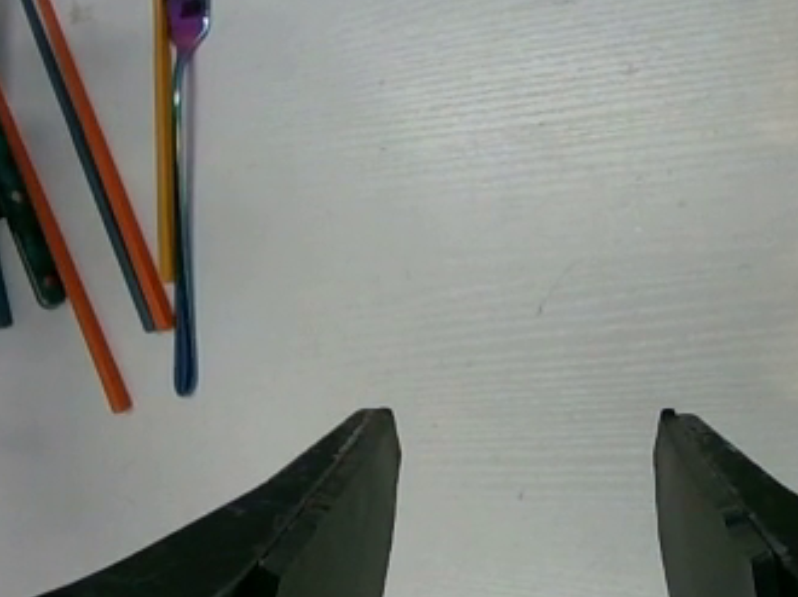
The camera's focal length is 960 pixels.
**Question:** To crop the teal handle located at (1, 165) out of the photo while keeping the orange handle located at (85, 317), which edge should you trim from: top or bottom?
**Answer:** top

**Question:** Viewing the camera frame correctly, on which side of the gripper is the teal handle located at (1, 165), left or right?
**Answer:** left

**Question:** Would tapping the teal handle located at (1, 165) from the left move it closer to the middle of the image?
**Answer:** yes

